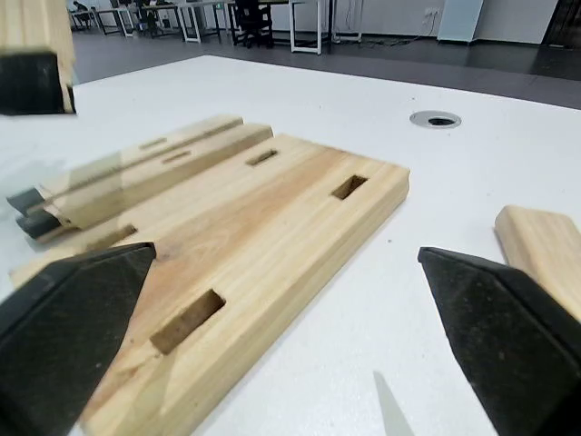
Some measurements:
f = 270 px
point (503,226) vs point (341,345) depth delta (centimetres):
4
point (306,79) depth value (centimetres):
53
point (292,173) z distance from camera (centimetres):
22
